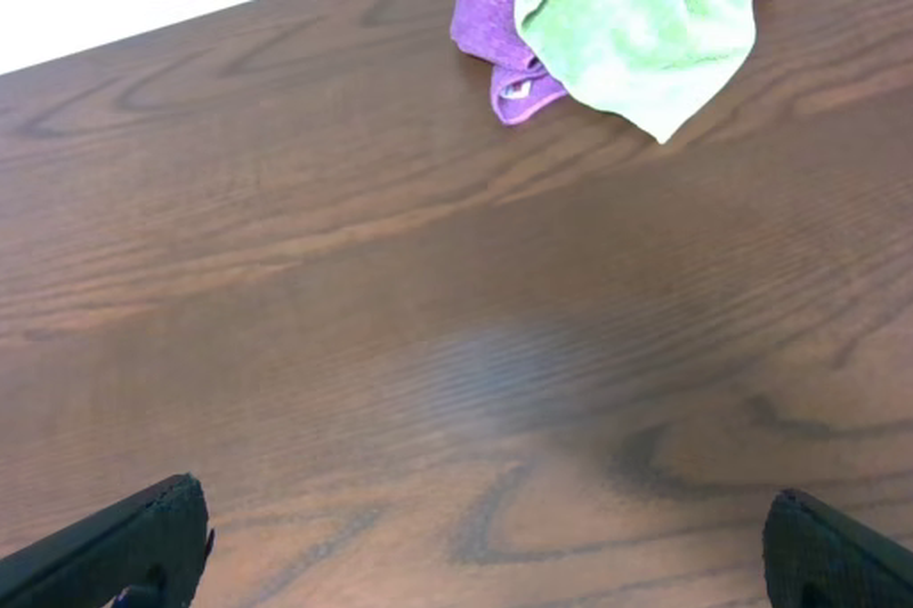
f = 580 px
Report fingertip-to-cloth at column 643, row 56 range. Report lengths in centimetres.

Around 41.2cm

